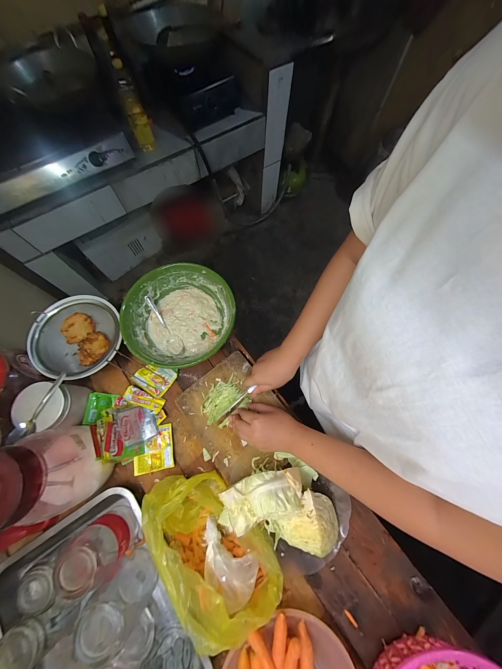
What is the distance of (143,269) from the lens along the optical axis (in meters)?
1.501

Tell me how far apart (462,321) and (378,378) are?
0.280 ft

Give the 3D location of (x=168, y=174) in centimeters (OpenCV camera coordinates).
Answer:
(-36.9, -71.6, 103.5)

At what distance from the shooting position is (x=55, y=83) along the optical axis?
28.82 inches

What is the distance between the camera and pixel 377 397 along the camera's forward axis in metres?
0.238

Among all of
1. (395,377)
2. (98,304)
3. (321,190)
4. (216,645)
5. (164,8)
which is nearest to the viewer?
(395,377)

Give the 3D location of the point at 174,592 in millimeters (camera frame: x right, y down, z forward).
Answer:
(-108, 365, 327)

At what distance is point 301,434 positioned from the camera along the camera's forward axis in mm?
393

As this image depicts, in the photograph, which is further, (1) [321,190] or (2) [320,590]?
(1) [321,190]

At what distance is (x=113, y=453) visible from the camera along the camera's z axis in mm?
417

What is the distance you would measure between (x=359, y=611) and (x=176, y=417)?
47.3 cm

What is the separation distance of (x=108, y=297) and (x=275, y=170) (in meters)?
1.284

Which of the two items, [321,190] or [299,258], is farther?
[321,190]

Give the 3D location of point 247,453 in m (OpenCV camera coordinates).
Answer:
(-0.007, 0.230, 0.446)

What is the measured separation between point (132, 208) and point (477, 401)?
127.8 centimetres

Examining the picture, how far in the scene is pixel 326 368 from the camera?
0.341 metres

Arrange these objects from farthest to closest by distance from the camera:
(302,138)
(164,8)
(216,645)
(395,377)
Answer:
(302,138)
(164,8)
(216,645)
(395,377)

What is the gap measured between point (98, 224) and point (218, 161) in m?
0.639

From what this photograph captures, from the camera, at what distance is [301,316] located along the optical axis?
0.422 meters

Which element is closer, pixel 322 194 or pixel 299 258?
pixel 299 258

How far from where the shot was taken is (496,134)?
0.141m

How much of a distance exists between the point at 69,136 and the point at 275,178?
3.471 ft

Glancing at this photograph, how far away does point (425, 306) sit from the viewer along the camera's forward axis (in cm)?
18.5
